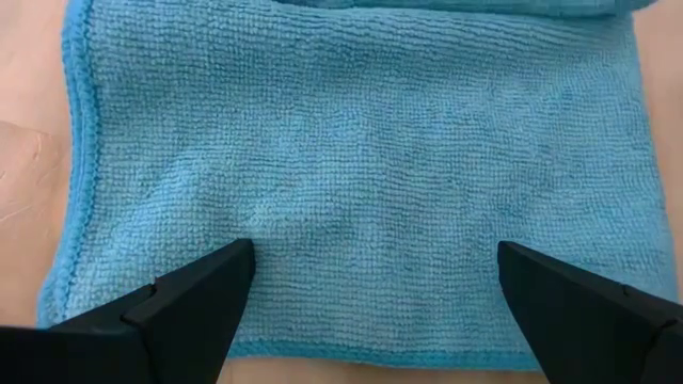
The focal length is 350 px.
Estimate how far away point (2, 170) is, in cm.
10.8
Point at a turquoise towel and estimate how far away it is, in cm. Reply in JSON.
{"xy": [378, 138], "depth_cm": 11.6}
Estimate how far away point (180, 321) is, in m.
0.07
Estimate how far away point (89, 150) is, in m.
0.10
